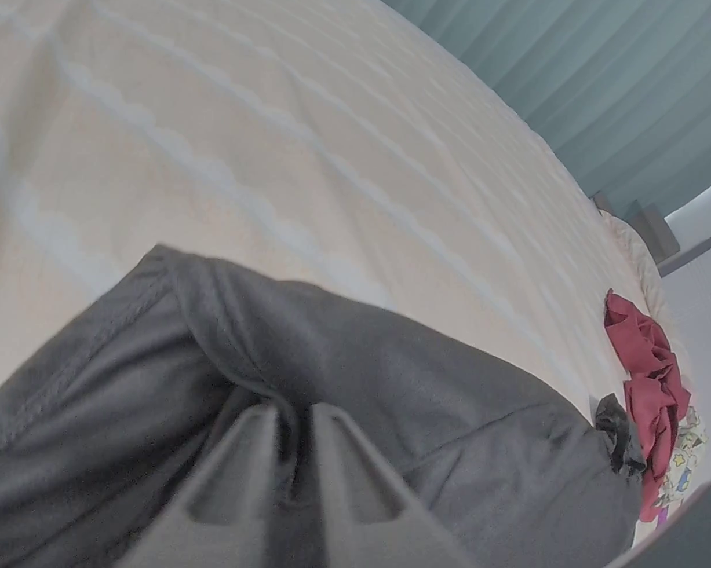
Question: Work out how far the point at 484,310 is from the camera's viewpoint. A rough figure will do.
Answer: 22 cm.

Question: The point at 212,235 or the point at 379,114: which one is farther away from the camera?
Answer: The point at 379,114.

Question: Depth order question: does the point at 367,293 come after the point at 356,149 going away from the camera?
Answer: No.

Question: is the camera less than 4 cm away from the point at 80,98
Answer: No.

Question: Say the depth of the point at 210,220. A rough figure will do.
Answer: 12 cm.

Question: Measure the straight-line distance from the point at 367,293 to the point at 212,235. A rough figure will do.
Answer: 8 cm.

